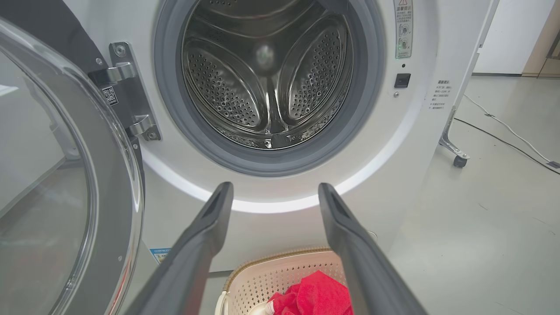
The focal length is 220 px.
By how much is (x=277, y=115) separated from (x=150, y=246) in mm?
486

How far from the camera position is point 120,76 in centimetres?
25.2

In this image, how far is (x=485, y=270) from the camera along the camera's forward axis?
525mm

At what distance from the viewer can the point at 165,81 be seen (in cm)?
28.7

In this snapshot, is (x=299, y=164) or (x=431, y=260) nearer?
(x=299, y=164)

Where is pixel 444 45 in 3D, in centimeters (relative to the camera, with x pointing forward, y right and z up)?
(27.7, 21.9, 14.5)

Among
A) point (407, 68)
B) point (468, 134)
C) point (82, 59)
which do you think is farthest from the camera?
point (468, 134)

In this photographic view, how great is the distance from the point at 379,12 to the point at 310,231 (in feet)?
1.289

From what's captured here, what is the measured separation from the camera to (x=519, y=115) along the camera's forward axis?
57.63 inches

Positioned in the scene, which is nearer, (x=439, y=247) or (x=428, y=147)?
(x=428, y=147)

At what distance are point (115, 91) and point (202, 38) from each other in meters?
0.396

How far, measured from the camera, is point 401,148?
1.178 ft

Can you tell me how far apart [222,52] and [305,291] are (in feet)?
1.960

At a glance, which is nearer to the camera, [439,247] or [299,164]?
[299,164]

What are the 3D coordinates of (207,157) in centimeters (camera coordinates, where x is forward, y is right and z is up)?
(36.0, -12.1, -0.6)

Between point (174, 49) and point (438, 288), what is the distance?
0.710 meters

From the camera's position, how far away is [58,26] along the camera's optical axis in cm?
17.7

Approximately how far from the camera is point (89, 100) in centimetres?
15.2

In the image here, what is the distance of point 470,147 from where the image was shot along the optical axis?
107.4 centimetres

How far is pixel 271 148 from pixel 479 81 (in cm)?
301.3

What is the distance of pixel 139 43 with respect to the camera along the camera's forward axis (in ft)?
0.855

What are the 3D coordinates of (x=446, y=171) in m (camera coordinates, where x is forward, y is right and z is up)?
(0.901, 0.711, -0.072)

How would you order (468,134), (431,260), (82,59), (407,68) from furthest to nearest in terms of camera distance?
(468,134) > (431,260) > (407,68) > (82,59)
